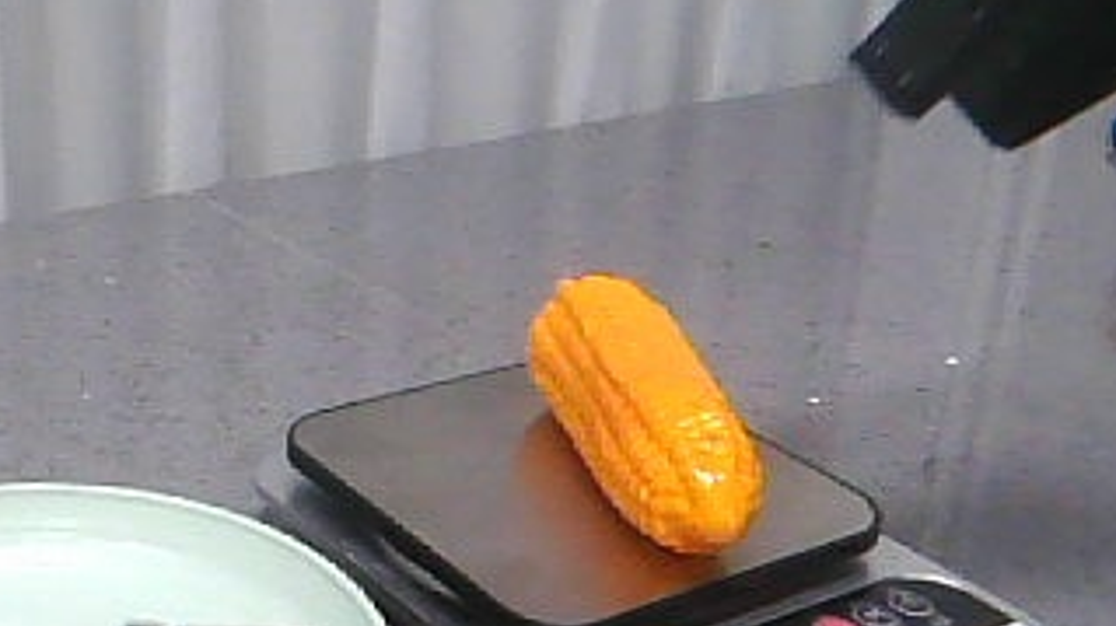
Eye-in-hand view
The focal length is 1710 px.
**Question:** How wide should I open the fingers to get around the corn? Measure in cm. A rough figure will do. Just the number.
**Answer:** 4

